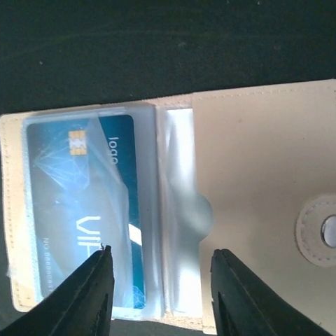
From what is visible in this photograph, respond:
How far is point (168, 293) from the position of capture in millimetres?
125

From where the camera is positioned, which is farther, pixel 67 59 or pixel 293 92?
pixel 67 59

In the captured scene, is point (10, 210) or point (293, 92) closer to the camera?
point (293, 92)

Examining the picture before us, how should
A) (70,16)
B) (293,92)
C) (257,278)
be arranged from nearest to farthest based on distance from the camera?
(257,278), (293,92), (70,16)

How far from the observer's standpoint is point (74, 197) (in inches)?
4.89

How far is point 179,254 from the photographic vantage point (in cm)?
12.1

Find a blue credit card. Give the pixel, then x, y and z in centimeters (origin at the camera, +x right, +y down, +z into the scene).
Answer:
[84, 203], at (-3.8, 1.6, 12.4)

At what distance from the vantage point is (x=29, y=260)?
0.459 feet

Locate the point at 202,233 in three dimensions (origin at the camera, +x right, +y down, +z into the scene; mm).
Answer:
(15, 28, 118)

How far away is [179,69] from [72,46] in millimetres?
55

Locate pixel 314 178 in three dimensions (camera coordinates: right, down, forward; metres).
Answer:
(0.058, 0.004, 0.111)

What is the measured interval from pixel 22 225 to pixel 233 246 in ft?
0.35

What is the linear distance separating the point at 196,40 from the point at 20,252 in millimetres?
137

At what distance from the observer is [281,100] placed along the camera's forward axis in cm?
11.1

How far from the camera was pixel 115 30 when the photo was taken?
0.415 ft

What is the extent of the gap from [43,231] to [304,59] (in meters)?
0.14

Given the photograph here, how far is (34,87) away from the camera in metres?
0.14

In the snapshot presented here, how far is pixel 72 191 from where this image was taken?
12.4 cm
